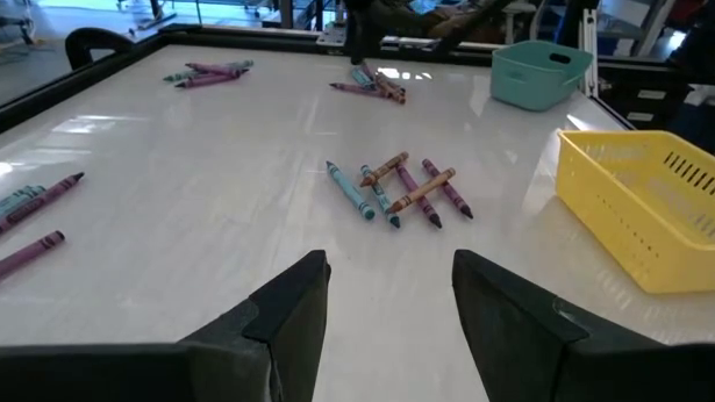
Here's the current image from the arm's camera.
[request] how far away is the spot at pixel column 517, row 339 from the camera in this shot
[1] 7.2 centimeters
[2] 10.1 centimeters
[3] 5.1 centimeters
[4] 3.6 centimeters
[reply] [1] 7.2 centimeters
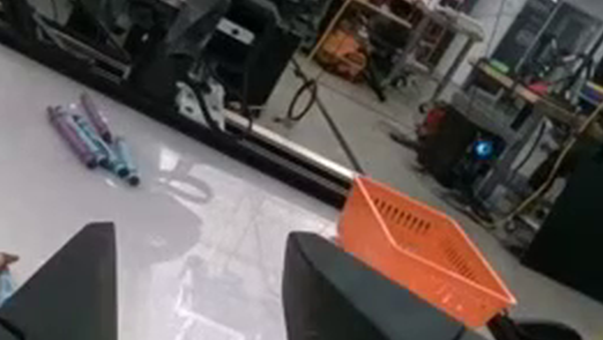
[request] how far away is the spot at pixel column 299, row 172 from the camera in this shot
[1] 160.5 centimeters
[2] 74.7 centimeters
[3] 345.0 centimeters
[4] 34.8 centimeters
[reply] [2] 74.7 centimeters
